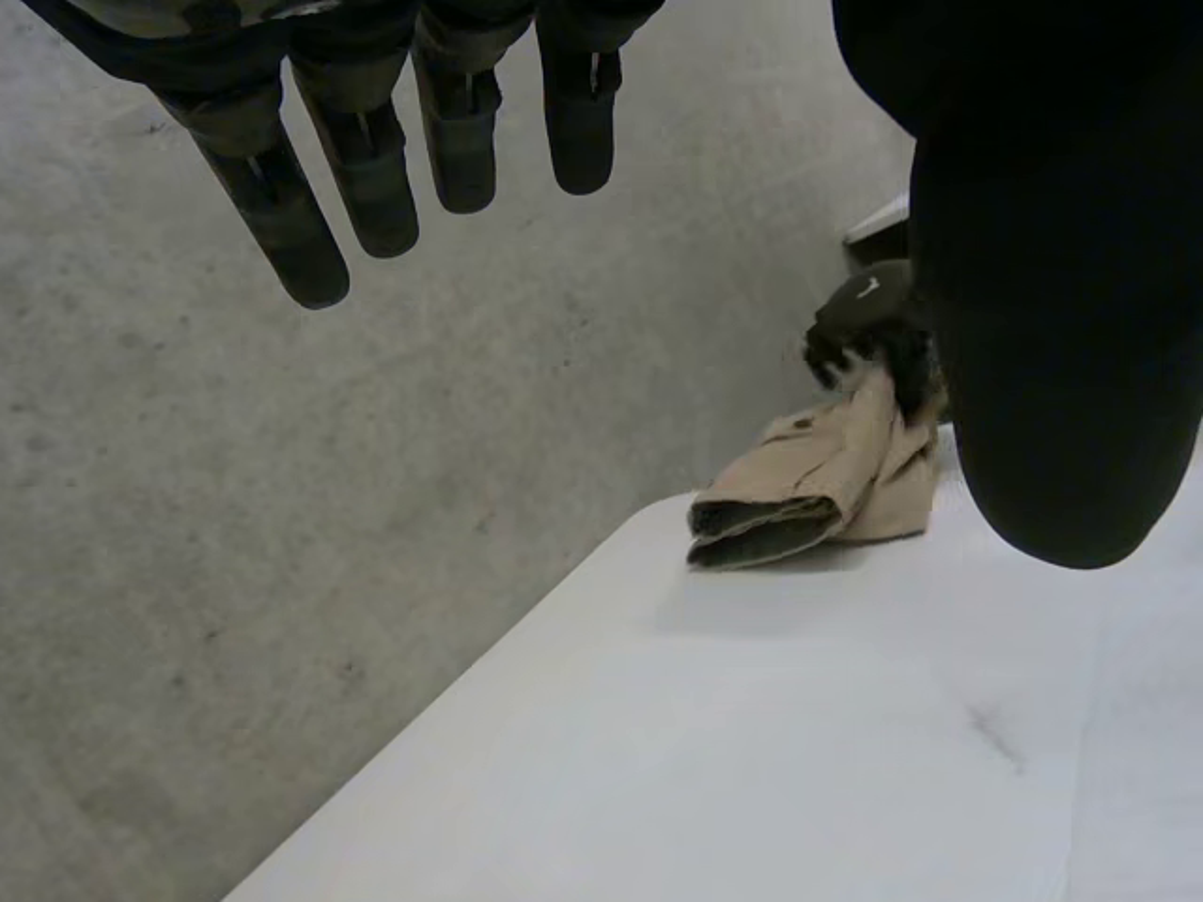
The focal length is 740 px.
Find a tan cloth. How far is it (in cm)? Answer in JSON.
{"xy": [841, 470], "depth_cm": 56.6}
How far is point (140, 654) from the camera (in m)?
0.540
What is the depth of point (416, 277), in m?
0.794
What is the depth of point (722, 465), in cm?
112.2
